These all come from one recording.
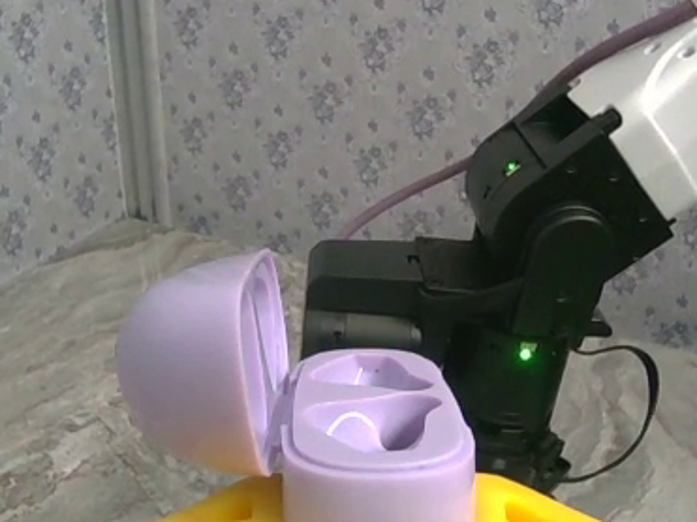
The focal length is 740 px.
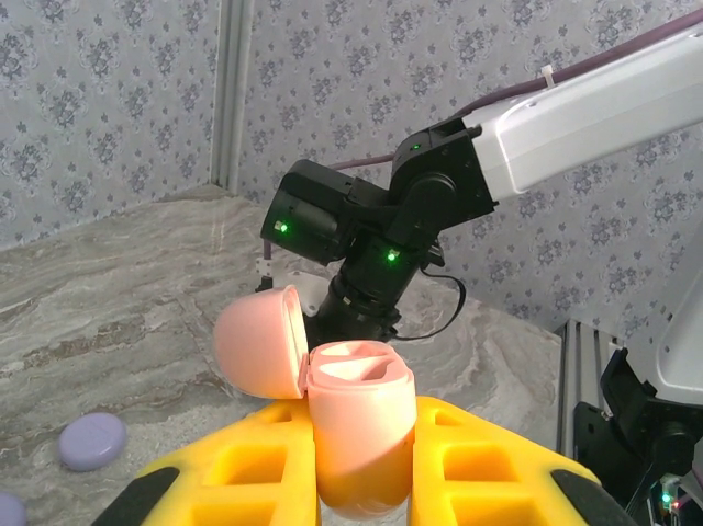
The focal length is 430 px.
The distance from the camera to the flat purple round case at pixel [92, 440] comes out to 35cm.
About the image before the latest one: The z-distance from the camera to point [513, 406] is 34cm.
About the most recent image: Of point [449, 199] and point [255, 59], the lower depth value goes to point [449, 199].
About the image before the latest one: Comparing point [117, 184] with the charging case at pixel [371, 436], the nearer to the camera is the charging case at pixel [371, 436].
